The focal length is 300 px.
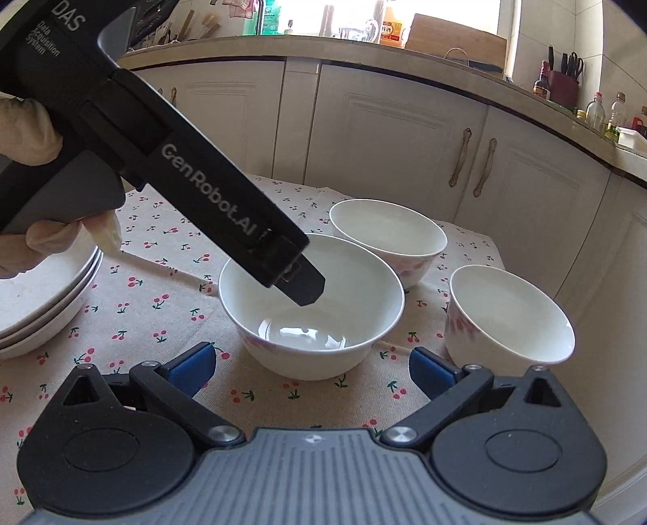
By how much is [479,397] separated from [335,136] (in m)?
0.670

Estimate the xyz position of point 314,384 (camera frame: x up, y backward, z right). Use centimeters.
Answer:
(-6.6, -17.8, 0.1)

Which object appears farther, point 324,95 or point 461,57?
point 461,57

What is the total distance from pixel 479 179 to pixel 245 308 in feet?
2.022

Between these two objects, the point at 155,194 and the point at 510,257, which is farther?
the point at 510,257

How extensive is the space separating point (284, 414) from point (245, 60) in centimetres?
76.1

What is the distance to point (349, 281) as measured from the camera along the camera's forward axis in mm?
211

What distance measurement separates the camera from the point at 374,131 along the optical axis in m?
0.607

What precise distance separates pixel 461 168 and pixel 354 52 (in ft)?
1.119

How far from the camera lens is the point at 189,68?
62.6 centimetres

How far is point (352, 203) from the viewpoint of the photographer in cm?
29.6

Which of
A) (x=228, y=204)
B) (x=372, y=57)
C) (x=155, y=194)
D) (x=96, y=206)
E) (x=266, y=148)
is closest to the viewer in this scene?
(x=228, y=204)

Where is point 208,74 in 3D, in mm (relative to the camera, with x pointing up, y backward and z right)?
(534, -628, -277)

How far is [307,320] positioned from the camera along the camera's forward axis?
222 mm

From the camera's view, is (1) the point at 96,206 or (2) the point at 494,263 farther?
(2) the point at 494,263

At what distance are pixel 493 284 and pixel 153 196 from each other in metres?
0.444

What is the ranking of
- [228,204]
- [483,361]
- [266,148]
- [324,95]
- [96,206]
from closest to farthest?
[228,204], [96,206], [483,361], [324,95], [266,148]

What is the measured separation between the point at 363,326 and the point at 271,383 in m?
0.069

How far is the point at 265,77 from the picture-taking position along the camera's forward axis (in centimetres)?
60.3

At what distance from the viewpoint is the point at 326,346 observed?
20.4cm

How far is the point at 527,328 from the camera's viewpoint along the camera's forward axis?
0.201m

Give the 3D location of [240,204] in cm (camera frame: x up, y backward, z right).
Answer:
(1.9, -7.7, -2.0)

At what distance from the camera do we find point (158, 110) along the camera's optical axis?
0.210 feet
